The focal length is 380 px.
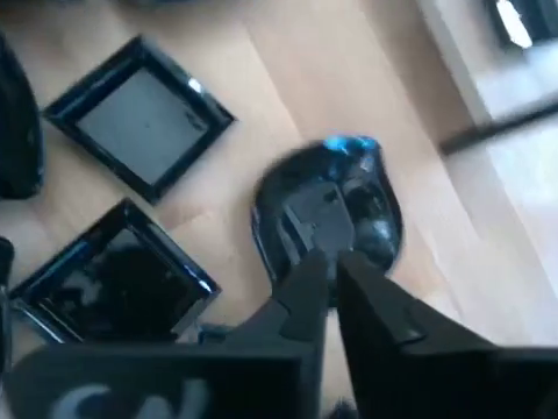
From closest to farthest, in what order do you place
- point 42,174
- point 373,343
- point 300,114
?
point 373,343, point 42,174, point 300,114

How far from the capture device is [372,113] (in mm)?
252

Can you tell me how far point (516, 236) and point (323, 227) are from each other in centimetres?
17.4

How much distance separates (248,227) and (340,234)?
0.165 feet

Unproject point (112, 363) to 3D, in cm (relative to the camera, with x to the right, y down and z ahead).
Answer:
(-1.5, 1.4, 3.4)

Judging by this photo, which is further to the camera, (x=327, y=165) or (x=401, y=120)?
(x=401, y=120)

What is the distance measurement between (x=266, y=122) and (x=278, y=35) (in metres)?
0.06

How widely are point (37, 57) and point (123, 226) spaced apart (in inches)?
3.68

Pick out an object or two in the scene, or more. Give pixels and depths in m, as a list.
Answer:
- rounded black plate (328, 221): 0.194 m

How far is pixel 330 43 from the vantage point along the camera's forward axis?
0.822 ft

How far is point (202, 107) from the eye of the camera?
0.20m

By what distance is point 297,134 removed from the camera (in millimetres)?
230

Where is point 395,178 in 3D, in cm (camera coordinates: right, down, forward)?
(7.8, -2.1, 24.7)

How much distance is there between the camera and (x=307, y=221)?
192 mm

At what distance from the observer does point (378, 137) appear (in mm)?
249

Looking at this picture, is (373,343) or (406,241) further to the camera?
(406,241)

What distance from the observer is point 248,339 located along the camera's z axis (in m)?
0.06

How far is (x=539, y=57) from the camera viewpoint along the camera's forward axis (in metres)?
0.26
